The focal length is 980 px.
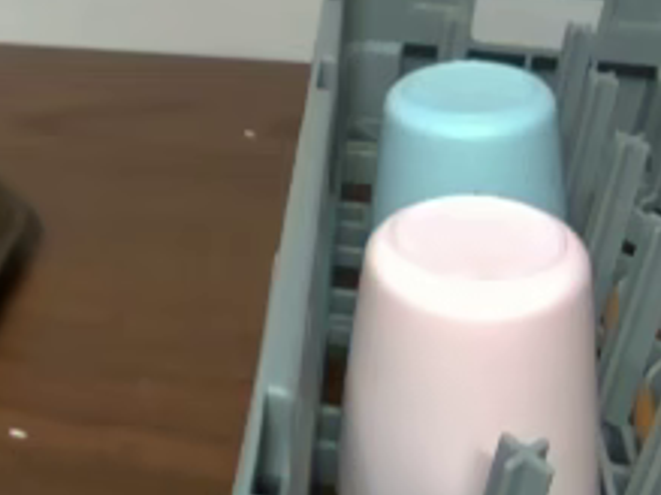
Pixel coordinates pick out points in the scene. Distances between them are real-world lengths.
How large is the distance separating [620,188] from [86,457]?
20.4 cm

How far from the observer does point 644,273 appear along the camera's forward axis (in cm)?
31.3

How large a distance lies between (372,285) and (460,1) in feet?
0.867

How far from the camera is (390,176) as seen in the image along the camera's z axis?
0.339m

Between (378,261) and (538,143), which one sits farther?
(538,143)

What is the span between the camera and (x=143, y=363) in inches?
14.48

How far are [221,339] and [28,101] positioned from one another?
0.233 meters

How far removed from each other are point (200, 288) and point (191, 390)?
0.206 feet

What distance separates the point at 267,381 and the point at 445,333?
51 millimetres

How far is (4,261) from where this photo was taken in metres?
0.396

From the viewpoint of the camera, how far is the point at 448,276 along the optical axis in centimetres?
25.1

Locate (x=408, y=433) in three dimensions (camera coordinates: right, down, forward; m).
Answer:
(0.019, 0.047, 0.261)

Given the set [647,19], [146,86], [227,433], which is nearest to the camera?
[227,433]

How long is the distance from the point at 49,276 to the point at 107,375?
0.221 ft

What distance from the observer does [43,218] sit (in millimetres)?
441

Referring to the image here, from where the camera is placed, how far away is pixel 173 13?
598 mm

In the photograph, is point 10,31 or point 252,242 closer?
point 252,242

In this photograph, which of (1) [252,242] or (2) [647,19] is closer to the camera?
(1) [252,242]

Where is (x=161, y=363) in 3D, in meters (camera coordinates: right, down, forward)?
(-0.065, 0.044, 0.369)

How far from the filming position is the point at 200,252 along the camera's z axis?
1.417ft

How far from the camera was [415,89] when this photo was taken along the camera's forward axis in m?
0.343

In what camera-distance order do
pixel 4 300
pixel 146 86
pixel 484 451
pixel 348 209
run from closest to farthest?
pixel 484 451 < pixel 4 300 < pixel 348 209 < pixel 146 86

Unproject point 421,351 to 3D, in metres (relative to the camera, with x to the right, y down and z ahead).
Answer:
(0.021, 0.025, 0.250)
